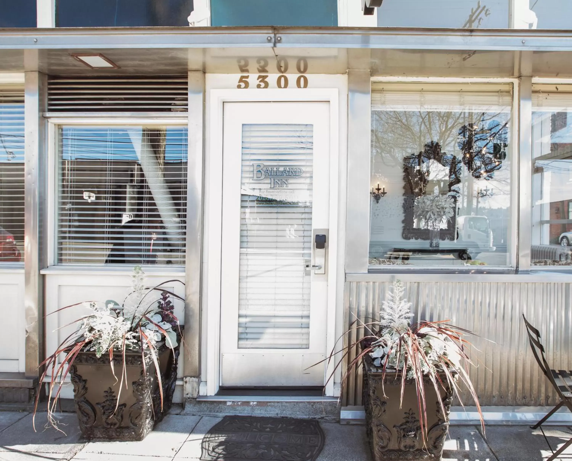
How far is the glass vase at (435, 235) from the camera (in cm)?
333.8
